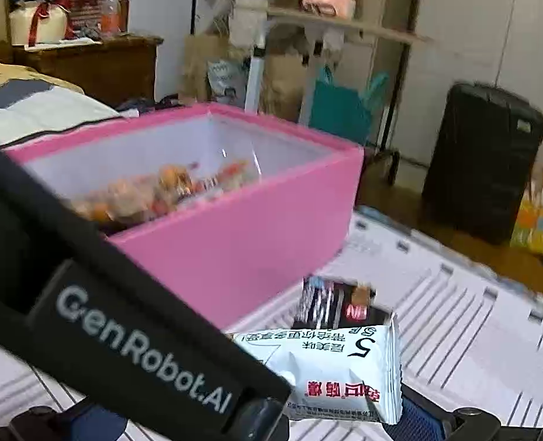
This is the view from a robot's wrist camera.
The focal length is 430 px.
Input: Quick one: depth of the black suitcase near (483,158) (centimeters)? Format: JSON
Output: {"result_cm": 137.1}
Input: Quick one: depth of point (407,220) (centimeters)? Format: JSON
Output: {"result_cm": 152.8}
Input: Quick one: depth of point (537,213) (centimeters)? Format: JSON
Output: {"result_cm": 142.9}
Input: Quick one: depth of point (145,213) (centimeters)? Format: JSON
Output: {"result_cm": 30.3}
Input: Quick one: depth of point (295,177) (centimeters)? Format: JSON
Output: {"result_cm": 31.4}
